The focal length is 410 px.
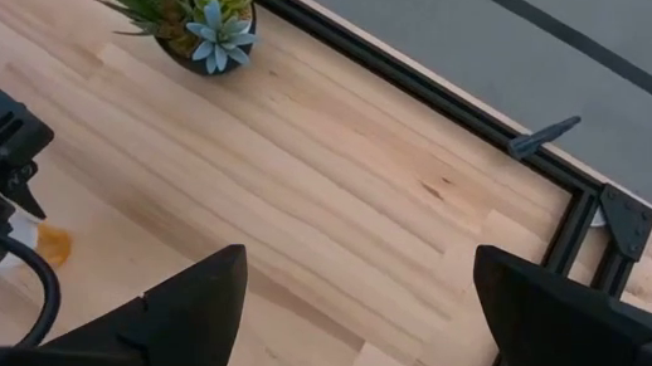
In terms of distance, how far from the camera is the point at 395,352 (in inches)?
15.27

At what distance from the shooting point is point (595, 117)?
142.9 centimetres

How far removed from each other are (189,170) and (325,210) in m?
0.145

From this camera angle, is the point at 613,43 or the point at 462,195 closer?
the point at 462,195

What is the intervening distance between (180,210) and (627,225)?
0.454 meters

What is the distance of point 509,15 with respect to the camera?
1527mm

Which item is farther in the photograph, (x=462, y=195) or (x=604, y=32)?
(x=604, y=32)

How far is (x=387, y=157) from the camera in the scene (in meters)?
0.441

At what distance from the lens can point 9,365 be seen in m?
0.036

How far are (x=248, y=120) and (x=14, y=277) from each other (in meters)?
0.269

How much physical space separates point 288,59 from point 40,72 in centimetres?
26.6

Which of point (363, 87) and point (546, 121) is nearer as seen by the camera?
point (363, 87)

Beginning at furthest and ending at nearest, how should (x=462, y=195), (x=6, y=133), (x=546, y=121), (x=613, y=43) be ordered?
(x=613, y=43)
(x=546, y=121)
(x=462, y=195)
(x=6, y=133)

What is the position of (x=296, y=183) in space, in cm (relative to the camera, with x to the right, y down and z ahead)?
(-3.1, 0.0, 42.6)

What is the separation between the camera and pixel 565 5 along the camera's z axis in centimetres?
155.3

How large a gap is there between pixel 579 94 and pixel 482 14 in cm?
45.2

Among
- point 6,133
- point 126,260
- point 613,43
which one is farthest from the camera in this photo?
point 613,43

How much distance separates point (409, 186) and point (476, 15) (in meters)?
1.333

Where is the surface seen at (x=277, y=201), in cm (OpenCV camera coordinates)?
(-5.0, 1.9, 41.9)

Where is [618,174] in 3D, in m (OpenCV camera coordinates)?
(0.986, -0.030, 1.373)

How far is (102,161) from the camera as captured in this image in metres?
0.417

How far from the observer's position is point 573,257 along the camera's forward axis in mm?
410

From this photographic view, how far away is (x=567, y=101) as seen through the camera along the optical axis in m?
1.440
